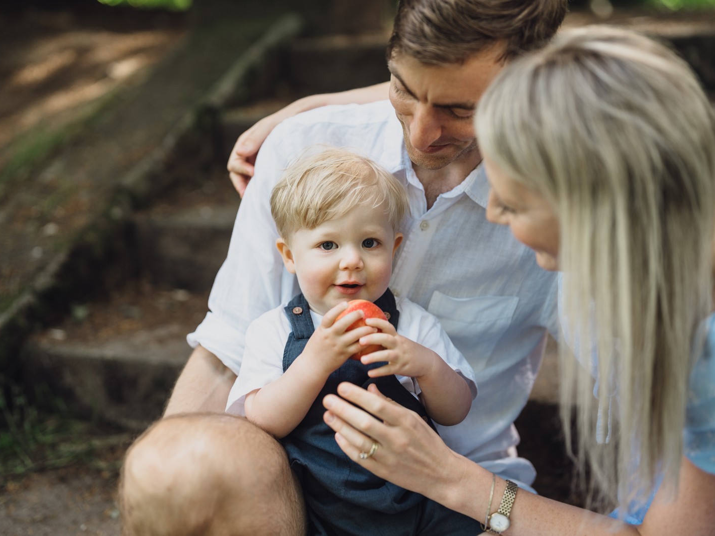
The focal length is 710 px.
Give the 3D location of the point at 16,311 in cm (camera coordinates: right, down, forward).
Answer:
(-128, 16, 266)

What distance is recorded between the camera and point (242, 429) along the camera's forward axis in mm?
1500

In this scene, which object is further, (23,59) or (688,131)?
(23,59)

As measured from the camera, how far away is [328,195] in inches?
63.1

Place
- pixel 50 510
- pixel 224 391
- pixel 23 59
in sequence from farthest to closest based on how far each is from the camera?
pixel 23 59 → pixel 50 510 → pixel 224 391

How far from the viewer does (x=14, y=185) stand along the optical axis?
3.24 meters

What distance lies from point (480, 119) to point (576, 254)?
279 mm

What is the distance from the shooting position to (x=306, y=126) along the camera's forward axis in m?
1.86

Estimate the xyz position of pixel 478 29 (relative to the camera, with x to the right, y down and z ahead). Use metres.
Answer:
(0.25, -0.48, 1.44)

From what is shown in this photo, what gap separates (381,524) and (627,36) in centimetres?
111

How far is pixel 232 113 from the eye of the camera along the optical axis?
3539 millimetres

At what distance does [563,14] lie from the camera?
159 cm

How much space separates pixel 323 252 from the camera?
64.4 inches

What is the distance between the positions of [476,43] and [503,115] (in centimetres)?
37

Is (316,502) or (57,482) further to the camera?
(57,482)

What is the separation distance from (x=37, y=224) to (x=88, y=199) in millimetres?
232

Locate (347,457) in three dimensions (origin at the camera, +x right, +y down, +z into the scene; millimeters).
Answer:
(-21, 421, 1577)

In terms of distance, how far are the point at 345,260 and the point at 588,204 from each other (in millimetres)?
627

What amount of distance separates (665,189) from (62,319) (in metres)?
2.42

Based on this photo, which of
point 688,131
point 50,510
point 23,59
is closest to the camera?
point 688,131

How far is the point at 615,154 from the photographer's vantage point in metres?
1.07

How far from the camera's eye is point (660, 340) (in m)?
1.17

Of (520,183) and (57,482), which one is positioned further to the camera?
(57,482)
